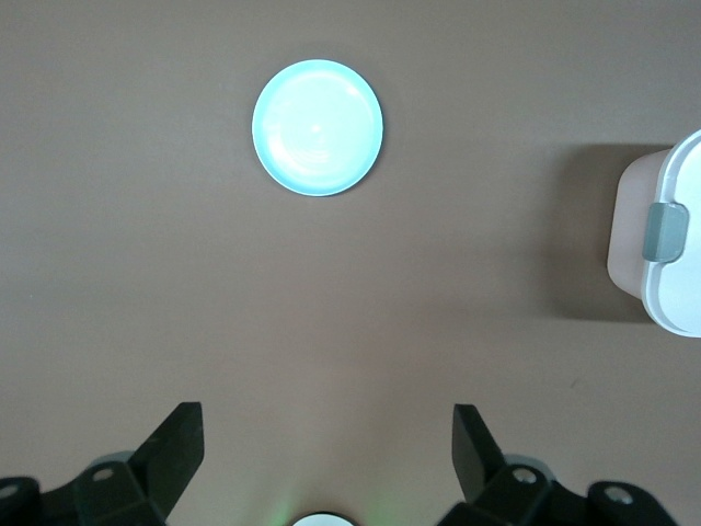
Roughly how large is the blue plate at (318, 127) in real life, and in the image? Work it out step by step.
Actual size ≈ 18.5 cm
Opposite edges: (318, 59), (318, 195)
Size in pixels = 195 − 59 = 136 px
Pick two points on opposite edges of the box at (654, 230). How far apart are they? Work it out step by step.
Actual size ≈ 20.4 cm
Opposite edges: (654, 153), (654, 320)
Size in pixels = 320 − 153 = 167 px
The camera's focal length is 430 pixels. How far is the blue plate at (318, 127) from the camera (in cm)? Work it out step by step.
Depth = focal length × actual size ÷ size in pixels = 430 × 18.5 ÷ 136 = 58.5 cm
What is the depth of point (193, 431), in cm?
14.3
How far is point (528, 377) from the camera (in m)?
0.661
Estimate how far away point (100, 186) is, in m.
0.646
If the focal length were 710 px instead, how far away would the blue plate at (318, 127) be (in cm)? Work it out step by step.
Depth = focal length × actual size ÷ size in pixels = 710 × 18.5 ÷ 136 = 96.6 cm
